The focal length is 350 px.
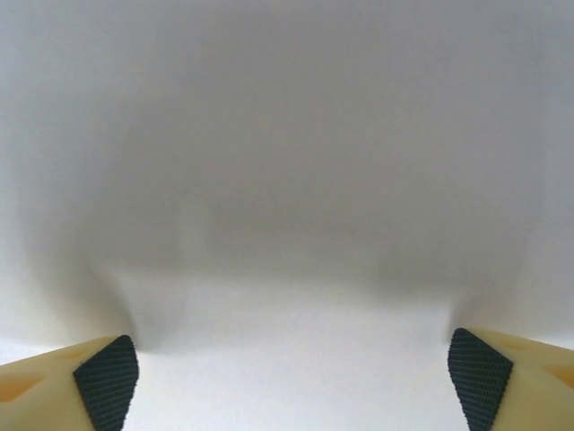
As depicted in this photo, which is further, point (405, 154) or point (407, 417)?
point (407, 417)

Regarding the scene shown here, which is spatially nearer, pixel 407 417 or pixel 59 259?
pixel 59 259

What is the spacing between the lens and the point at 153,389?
0.357 feet

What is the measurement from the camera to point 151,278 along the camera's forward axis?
0.299ft

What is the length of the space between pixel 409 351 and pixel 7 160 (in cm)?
11.5

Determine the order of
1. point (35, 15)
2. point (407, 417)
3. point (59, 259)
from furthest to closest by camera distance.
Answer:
point (407, 417) → point (59, 259) → point (35, 15)

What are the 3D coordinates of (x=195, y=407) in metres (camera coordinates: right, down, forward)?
(-0.030, 0.062, 0.112)

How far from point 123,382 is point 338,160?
0.076 m

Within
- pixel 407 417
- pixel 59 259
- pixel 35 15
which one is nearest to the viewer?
pixel 35 15

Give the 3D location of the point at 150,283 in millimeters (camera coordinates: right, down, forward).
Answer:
(-36, 18, 92)

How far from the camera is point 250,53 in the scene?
69mm

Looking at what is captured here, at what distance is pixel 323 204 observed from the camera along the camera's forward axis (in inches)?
3.26

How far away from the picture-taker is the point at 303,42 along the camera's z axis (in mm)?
68

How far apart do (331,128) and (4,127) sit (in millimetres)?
70

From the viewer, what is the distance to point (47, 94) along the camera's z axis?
7.2 cm

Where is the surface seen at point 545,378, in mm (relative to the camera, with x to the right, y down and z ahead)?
(48, 30, 64)

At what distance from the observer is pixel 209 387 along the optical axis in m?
0.109

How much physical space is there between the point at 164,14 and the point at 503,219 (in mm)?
88

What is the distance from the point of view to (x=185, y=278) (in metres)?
0.091

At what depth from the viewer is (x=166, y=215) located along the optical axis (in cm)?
8.4

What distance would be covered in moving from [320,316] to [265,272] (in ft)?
0.069

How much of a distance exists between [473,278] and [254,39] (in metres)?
0.079
